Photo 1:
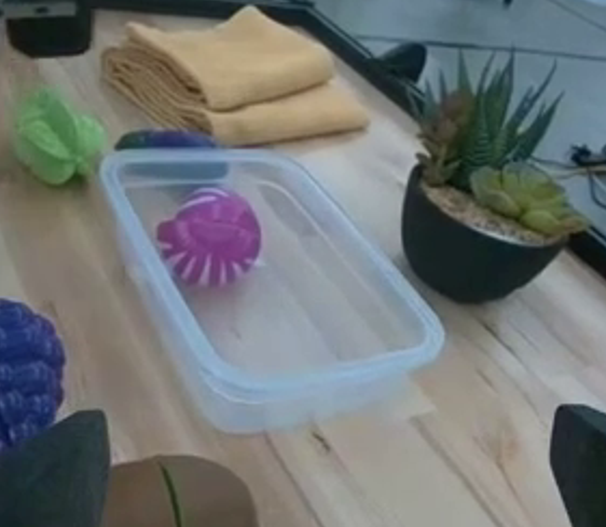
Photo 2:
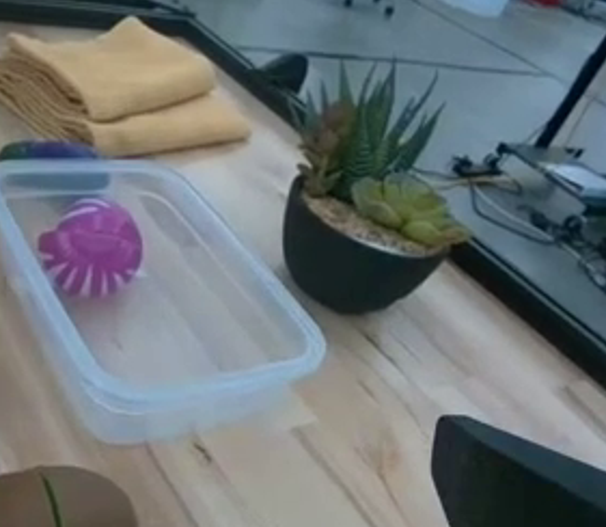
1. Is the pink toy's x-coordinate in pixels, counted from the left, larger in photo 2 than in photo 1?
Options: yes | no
no
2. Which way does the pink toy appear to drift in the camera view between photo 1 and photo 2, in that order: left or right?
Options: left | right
left
